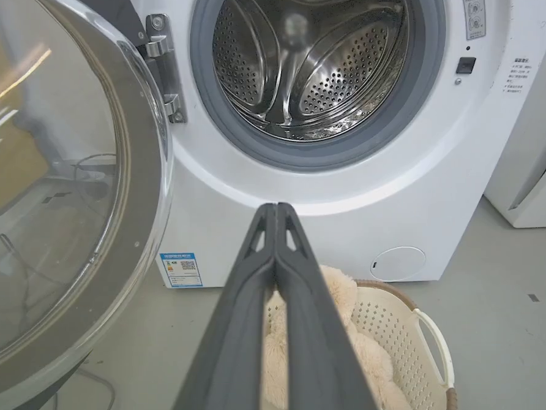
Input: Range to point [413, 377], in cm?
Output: ~43 cm
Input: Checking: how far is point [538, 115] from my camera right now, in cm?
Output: ~67 cm
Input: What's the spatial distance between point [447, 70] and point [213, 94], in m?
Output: ~0.33 m
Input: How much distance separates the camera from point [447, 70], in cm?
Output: ~39 cm
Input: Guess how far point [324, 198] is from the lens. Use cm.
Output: ~53 cm
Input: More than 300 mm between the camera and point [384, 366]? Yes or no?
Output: yes
